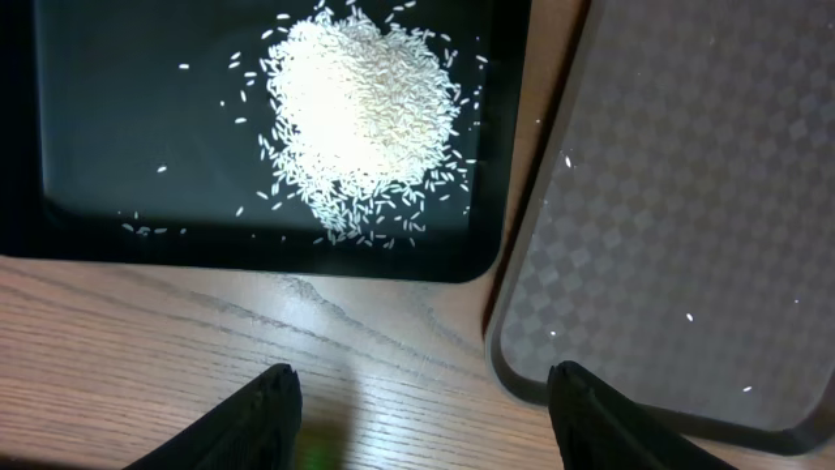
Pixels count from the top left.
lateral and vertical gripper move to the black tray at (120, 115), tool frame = 16.9 centimeters to the left; 2.9 centimeters up.
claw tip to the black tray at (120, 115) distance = 24.3 centimeters.
